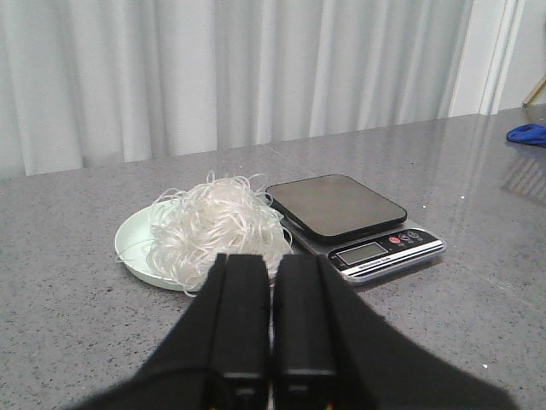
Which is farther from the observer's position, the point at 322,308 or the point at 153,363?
the point at 322,308

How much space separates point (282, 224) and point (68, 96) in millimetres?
402

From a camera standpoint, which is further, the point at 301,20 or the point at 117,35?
the point at 301,20

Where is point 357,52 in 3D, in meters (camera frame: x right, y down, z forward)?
(0.182, -0.288, 0.907)

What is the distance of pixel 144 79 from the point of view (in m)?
0.696

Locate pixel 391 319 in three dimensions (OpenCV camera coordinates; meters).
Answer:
(0.107, 0.121, 0.383)

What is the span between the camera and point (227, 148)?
82.8cm

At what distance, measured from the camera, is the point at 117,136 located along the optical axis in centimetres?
71.1

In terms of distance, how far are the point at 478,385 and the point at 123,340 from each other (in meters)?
0.339

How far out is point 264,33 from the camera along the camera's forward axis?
0.760 metres

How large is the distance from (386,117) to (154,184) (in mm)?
619

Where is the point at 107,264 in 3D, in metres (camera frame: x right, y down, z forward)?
(-0.176, 0.082, 0.444)

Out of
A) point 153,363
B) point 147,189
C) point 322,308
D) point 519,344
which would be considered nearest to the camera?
point 153,363

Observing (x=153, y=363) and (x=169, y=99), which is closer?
(x=153, y=363)

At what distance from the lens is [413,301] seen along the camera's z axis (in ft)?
1.336

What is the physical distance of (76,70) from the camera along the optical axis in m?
0.648

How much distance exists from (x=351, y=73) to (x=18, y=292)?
75.1cm

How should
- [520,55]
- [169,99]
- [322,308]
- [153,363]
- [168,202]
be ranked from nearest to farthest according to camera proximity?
[153,363], [322,308], [168,202], [169,99], [520,55]

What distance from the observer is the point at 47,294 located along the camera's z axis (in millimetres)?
398

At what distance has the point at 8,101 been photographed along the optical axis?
1.994 feet

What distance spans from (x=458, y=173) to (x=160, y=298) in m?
0.557

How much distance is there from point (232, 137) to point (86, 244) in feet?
1.352

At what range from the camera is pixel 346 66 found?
2.977 ft
